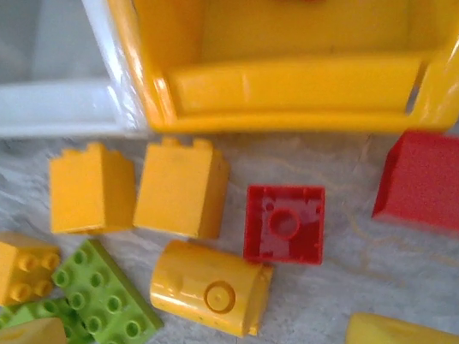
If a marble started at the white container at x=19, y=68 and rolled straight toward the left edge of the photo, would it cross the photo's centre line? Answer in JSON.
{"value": "no"}
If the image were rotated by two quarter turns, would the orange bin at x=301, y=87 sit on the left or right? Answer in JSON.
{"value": "left"}
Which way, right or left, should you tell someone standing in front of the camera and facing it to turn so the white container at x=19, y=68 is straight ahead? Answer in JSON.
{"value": "right"}
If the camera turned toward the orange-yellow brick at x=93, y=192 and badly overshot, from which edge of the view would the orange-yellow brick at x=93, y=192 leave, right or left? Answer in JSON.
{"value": "right"}
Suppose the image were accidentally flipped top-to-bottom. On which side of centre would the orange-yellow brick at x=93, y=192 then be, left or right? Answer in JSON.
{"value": "left"}
